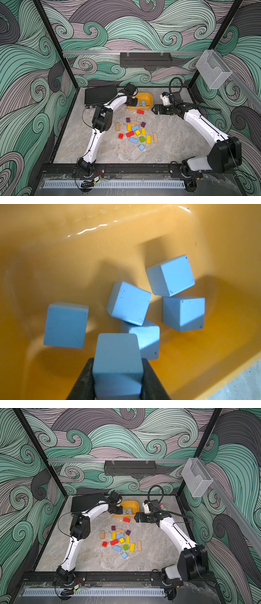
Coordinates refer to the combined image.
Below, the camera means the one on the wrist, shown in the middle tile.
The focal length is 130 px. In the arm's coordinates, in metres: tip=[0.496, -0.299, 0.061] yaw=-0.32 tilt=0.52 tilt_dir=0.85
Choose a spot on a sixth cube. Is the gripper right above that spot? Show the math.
Sixth cube: pixel (116, 347)
Spot straight below the gripper: (116, 362)
Offset right in the image: about -0.003 m
Offset up in the image: about 0.017 m
Image right, in the arm's axes = (cos(yaw), sin(yaw)) = (cos(-0.32), sin(-0.32)) = (0.949, -0.315)
Image up, in the arm's axes = (-sin(yaw), cos(yaw)) = (0.315, 0.949)
Move = offset right * image right + offset up * image up = -0.003 * (0.949, -0.315) + 0.017 * (0.315, 0.949) = (0.003, 0.017) m
Goal = tip + move = (0.496, -0.299) + (0.003, 0.017) = (0.499, -0.282) m
Length of the move = sqrt(0.003^2 + 0.017^2) = 0.017 m
Lined up (within 0.02 m)? 0.017 < 0.02, so yes
